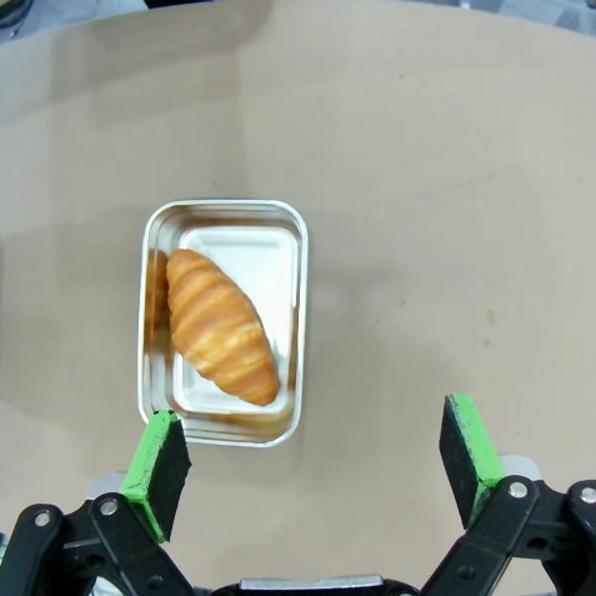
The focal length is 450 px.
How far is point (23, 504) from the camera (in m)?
0.405
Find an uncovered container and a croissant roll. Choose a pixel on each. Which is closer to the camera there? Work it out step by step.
Uncovered container: pixel (253, 238), depth ≈ 38.5 cm
Croissant roll: pixel (218, 330), depth ≈ 34.7 cm
Comparison: 34.7 < 38.5
Closer: croissant roll
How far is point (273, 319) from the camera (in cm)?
38.5
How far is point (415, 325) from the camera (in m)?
0.382
